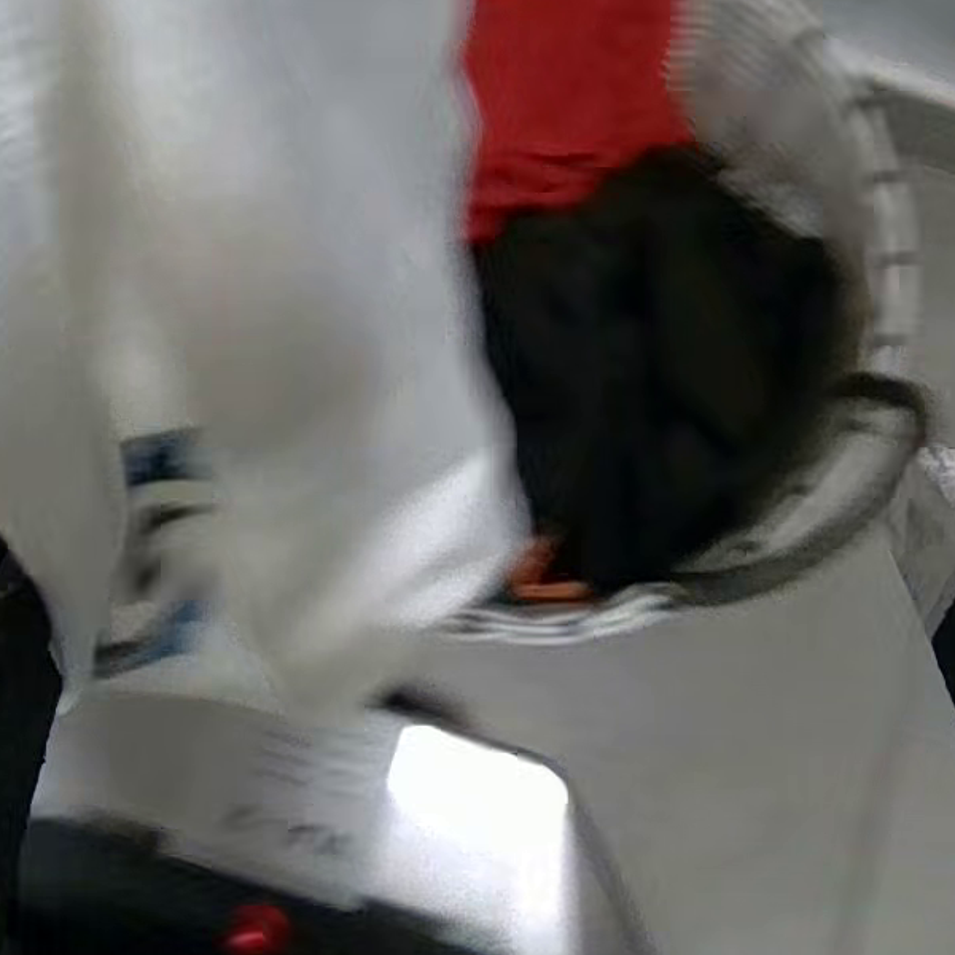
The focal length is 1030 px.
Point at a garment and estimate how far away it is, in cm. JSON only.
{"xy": [659, 306], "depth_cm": 48.2}
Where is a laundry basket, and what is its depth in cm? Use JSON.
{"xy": [779, 107], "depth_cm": 53.4}
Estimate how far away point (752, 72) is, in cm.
53.3
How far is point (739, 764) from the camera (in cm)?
78.1
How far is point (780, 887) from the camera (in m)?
0.770
